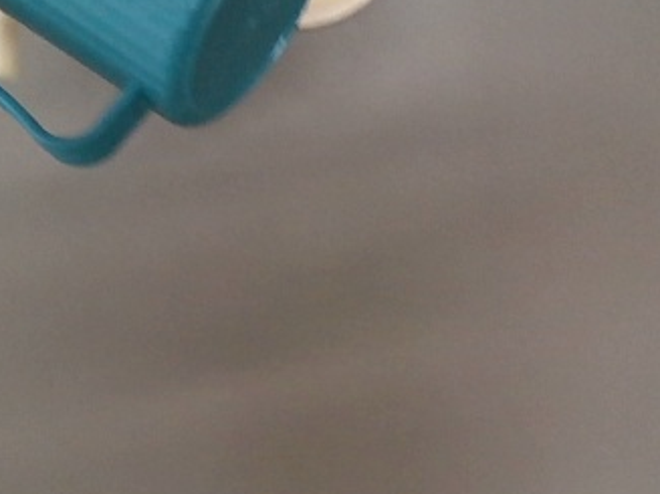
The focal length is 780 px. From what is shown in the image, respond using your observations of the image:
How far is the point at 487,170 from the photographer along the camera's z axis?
19.94 inches

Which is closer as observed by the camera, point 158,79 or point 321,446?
point 158,79

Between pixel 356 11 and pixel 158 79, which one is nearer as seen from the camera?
pixel 158 79

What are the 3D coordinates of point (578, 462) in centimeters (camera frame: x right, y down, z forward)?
(18.8, 16.3, 58.1)

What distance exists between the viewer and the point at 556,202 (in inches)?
20.39

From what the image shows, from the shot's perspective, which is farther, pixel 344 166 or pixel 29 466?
pixel 29 466

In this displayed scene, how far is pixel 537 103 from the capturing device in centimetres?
49.7

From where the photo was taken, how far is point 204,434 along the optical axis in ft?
1.779

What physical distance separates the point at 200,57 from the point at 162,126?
269 millimetres

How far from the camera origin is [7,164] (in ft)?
1.560

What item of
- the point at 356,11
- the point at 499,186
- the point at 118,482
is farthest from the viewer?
the point at 118,482

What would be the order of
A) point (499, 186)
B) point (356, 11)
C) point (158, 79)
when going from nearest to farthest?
1. point (158, 79)
2. point (356, 11)
3. point (499, 186)

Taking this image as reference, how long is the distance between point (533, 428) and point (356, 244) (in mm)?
197

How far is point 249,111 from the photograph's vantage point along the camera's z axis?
481 mm

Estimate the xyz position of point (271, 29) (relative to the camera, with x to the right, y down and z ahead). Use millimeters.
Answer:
(-18, -69, 251)

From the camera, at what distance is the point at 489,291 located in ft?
1.745

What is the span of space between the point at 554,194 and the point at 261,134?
0.642 feet

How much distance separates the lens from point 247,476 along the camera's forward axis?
55.6 centimetres

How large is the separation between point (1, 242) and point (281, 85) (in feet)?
0.654

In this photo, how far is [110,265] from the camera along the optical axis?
0.500 m

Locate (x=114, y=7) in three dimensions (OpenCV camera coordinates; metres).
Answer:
(-0.057, -0.064, 0.210)

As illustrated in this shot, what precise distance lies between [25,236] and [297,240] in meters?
0.169

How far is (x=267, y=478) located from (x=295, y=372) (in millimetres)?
87
